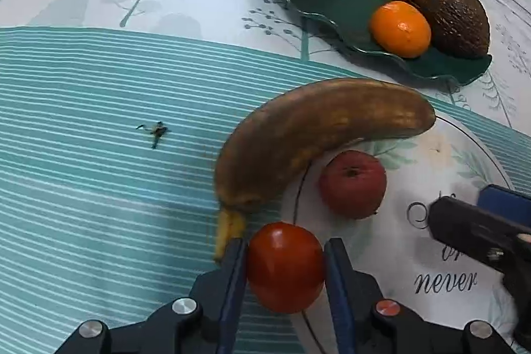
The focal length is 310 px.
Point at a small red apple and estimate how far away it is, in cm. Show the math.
Position in the image: (352, 184)
Edge pixels: (341, 217), (363, 152)
Span in pixels = sqrt((363 - 341)**2 + (217 - 152)**2) = 69 px
True span ~ 3.3 cm
Depth = focal length * true span / span in pixels = 310 * 3.3 / 69 = 14.8 cm
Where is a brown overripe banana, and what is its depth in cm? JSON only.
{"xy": [318, 129], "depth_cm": 13.9}
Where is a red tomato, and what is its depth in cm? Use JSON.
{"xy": [285, 266], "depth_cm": 11.0}
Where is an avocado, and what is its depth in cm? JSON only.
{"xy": [458, 20], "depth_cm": 20.2}
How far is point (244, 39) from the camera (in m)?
0.194
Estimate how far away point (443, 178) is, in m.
0.186
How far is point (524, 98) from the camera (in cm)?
27.3
